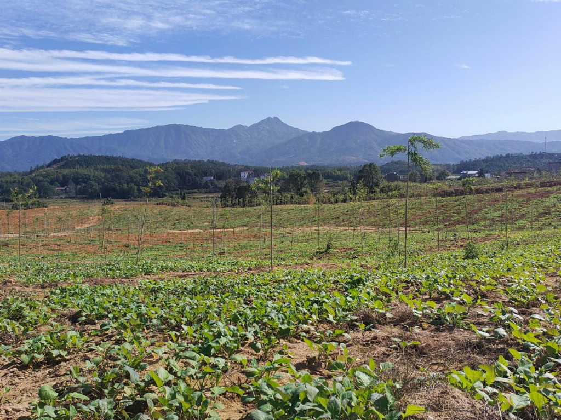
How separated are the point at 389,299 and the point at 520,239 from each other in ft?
69.2

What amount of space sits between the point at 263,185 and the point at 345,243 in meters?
15.1

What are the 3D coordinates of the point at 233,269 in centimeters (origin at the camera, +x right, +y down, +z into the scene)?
(-225, 280, 1622)

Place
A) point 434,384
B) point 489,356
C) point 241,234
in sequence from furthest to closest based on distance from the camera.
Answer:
point 241,234 → point 489,356 → point 434,384

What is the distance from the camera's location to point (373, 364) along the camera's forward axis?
3865mm

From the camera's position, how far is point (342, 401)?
3.11 m

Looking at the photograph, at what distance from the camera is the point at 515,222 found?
37.9m

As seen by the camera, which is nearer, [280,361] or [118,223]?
[280,361]

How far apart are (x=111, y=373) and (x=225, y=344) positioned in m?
1.51

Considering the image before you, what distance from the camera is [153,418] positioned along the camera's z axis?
3434 millimetres

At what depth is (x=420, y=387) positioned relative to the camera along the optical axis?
370 centimetres

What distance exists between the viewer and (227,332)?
5074 millimetres

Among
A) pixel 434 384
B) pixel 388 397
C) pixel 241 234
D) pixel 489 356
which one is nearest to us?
pixel 388 397

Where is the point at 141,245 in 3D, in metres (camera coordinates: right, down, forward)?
(-14.75, 3.77, 36.22)

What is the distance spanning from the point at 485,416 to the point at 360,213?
139 feet

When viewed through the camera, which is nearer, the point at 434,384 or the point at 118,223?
the point at 434,384

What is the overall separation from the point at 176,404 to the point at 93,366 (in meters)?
1.68

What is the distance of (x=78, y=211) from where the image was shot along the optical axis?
224 ft

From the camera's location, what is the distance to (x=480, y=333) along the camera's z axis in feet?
15.8

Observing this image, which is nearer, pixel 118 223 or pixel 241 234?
pixel 241 234

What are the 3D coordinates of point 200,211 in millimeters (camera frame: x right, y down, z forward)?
(-16216, 223, 69625)

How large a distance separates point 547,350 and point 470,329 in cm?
137

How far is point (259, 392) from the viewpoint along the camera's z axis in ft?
11.9
